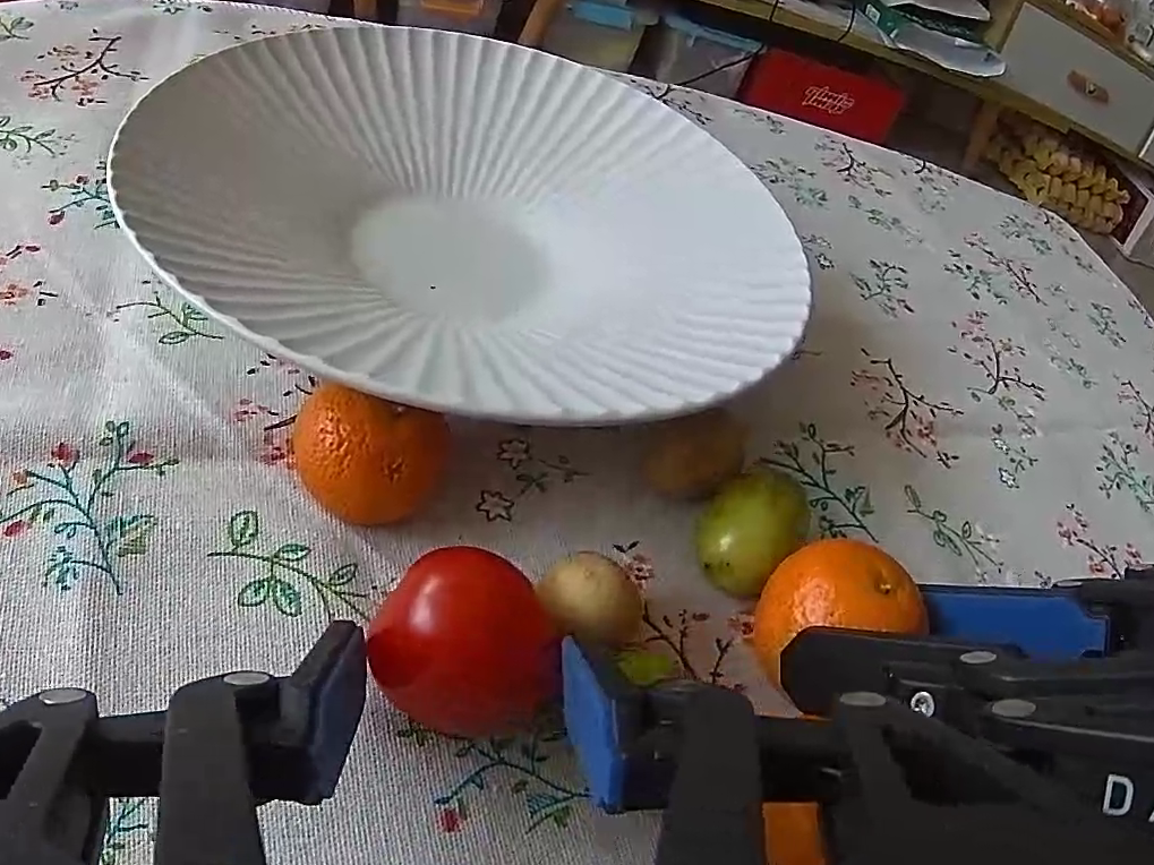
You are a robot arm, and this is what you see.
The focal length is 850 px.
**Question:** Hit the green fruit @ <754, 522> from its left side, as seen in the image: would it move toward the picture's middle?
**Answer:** no

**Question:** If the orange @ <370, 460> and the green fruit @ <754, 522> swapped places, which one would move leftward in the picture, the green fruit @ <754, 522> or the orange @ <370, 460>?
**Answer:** the green fruit

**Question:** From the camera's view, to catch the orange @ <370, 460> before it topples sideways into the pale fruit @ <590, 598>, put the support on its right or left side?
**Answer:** right

